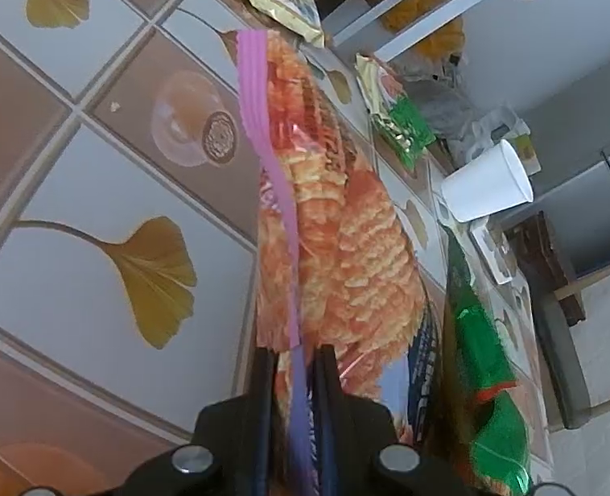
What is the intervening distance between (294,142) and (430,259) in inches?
10.82

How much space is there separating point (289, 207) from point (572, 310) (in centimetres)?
151.1

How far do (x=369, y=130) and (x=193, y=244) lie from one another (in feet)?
0.869

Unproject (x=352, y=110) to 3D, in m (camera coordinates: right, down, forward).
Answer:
(0.040, -0.115, 0.404)

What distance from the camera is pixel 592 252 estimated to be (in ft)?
5.909

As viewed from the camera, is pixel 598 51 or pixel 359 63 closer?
pixel 359 63

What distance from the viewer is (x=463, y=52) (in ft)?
6.297

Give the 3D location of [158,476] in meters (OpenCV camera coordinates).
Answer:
(-0.023, 0.036, 0.070)

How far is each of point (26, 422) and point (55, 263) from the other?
49 mm

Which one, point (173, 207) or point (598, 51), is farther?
point (598, 51)

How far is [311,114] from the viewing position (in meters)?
0.137

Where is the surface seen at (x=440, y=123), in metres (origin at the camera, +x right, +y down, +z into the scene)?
(0.408, -0.370, 1.414)

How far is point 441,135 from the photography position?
4.728ft

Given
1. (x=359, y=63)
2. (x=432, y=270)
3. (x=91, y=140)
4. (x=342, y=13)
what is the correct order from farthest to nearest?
(x=342, y=13) > (x=359, y=63) > (x=432, y=270) > (x=91, y=140)

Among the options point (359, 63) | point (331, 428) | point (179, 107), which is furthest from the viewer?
point (359, 63)

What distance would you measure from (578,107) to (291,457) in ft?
7.092

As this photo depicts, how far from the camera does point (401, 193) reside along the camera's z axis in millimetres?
404

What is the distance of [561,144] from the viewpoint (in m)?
1.774

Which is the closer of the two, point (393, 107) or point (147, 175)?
point (147, 175)

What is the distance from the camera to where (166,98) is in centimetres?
21.5

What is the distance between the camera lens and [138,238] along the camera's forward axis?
167mm

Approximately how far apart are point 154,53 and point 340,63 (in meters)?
0.252

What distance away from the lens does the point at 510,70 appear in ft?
6.371
